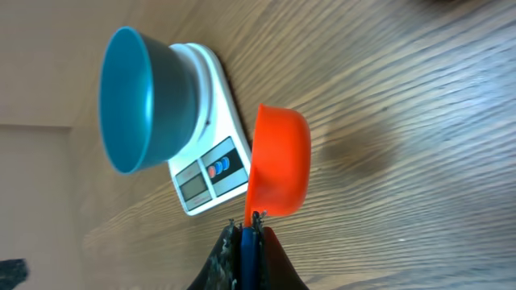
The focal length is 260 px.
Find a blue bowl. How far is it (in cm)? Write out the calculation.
Position in the image: (164, 123)
Opposite edges: (148, 38), (148, 166)
Size in pixels = 166 - 38 = 128 px
Actual size ≈ 13.1 cm
Depth = focal length × actual size / size in pixels = 260 × 13.1 / 128 = 26.6 cm
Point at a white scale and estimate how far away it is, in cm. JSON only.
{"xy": [210, 165], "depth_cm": 32.2}
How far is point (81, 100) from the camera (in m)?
0.772
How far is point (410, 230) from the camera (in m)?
0.191
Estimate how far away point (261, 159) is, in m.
0.129
